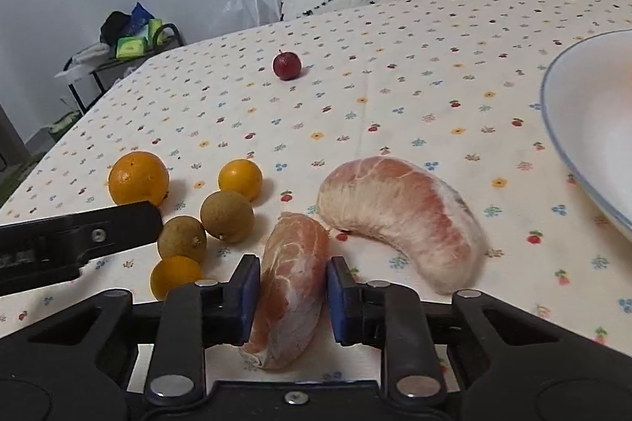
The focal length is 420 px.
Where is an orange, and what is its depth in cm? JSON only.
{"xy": [138, 177], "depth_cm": 23.6}
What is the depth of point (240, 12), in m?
1.494
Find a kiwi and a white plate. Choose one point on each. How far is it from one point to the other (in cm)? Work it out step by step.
Kiwi: at (226, 213), depth ≈ 20.2 cm
White plate: at (595, 111), depth ≈ 18.4 cm
Gap in the image plane ≈ 20.1 cm
Depth gap = 20.2 − 18.4 = 1.8 cm
Straight-line distance = √(gap in the image plane² + depth gap²) = √(20.1² + 1.8²) = 20.2 cm
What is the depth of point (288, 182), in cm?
23.7
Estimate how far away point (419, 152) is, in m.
0.226
